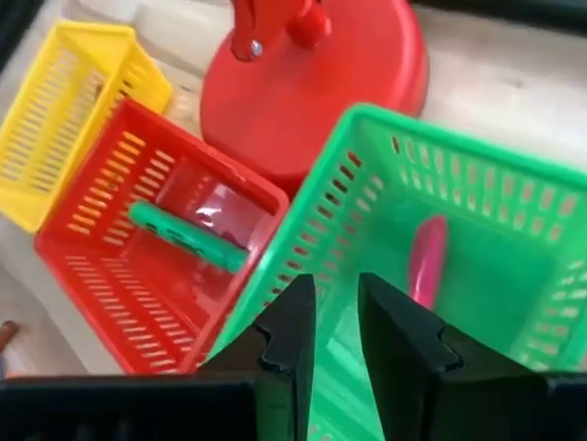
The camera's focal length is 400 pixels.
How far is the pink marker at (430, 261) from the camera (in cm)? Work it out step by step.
Physical size ≈ 1.5 cm
Opposite edges: (411, 259), (443, 263)
Size in the image = √((443 - 411)² + (263 - 259)²) = 32 px
Depth = focal length · physical size / size in the image = 400 · 1.5 / 32 = 18.8 cm
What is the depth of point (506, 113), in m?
0.199
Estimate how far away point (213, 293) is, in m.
0.244
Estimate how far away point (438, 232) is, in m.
0.190
